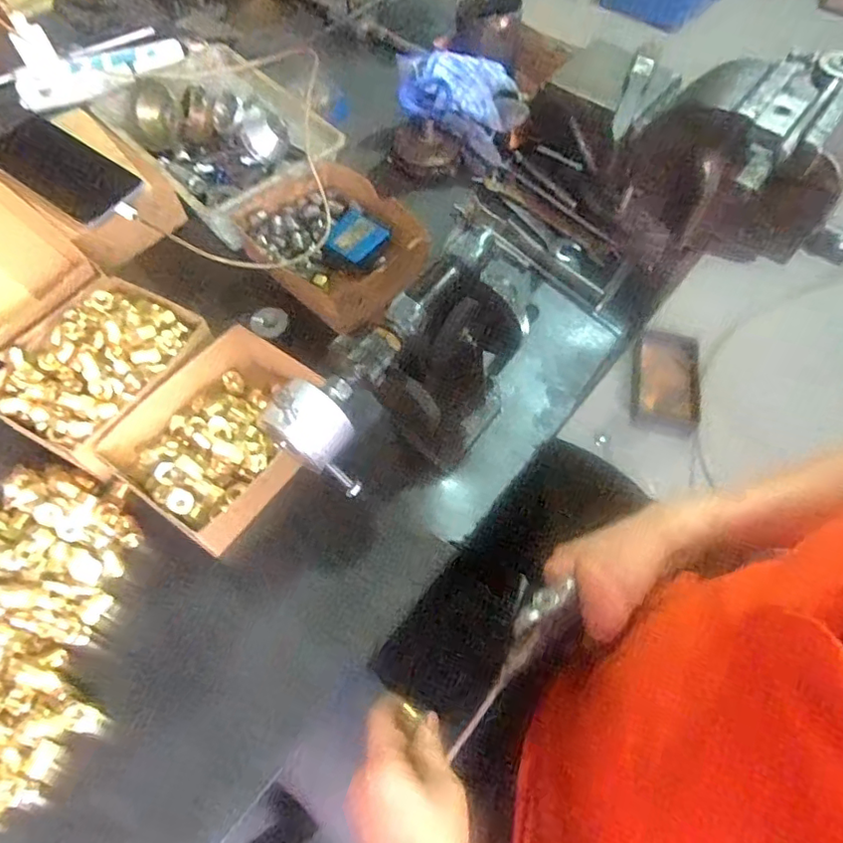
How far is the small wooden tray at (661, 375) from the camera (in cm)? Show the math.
Edge pixels: (664, 330), (664, 428)
Physical size: about 21.4 cm
Size in the image = 428 - 330 = 98 px
Focal length: about 570 px
Depth = focal length * physical size / size in the image = 570 * 21.4 / 98 = 124.5 cm
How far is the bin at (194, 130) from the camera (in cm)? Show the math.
Edge pixels: (94, 100), (241, 250)
Physical size: about 23.6 cm
Size in the image = sqrt((241 - 94)^2 + (250 - 100)^2) = 210 px
Depth = focal length * physical size / size in the image = 570 * 23.6 / 210 = 64.1 cm
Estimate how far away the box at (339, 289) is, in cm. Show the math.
Edge pixels: (256, 192), (384, 311)
Physical size: about 17.6 cm
Size in the image = sqrt((384 - 256)^2 + (311 - 192)^2) = 175 px
Depth = focal length * physical size / size in the image = 570 * 17.6 / 175 = 57.3 cm
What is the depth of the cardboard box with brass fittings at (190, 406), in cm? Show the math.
Edge pixels: (290, 355), (153, 507)
Physical size: about 16.9 cm
Size in the image = sqrt((290 - 153)^2 + (507 - 355)^2) = 205 px
Depth = focal length * physical size / size in the image = 570 * 16.9 / 205 = 47.0 cm
